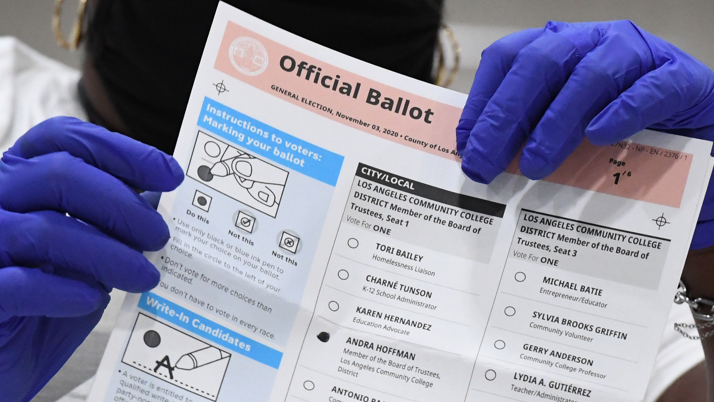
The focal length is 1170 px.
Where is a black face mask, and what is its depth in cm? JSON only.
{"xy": [184, 12], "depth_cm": 52.0}
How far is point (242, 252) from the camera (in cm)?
34.3
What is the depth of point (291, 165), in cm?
34.6
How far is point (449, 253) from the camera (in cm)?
34.6
